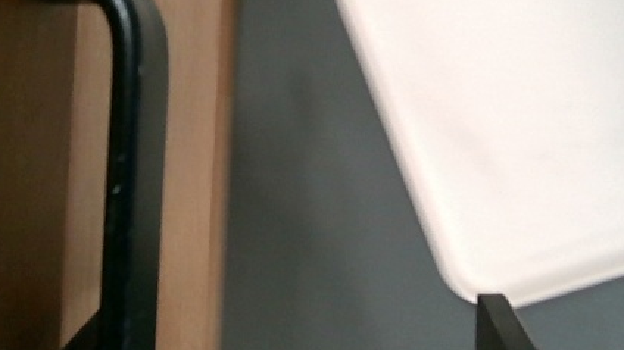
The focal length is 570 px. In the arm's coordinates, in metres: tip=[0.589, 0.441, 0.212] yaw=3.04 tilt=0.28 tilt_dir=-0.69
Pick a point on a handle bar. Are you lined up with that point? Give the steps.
Handle bar: at (134, 197)
Spot straight below the gripper: (408, 195)
Offset right in the image ≈ -0.022 m
Offset up in the image ≈ 0.035 m
Image right, in the arm's axes = (cos(yaw), sin(yaw)) = (cos(3.04), sin(3.04)) = (-0.995, 0.101)
Image up, in the arm's axes = (-sin(yaw), cos(yaw)) = (-0.101, -0.995)
Move = offset right · image right + offset up · image up = -0.022 · (-0.995, 0.101) + 0.035 · (-0.101, -0.995) = (0.018, -0.037) m
Goal = tip + move = (0.589, 0.441) + (0.018, -0.037) = (0.607, 0.404) m
Distance to move = √(0.018² + (-0.037)²) = 0.041 m
Lined up (within 0.02 m)? 0.041 ≥ 0.02, so no
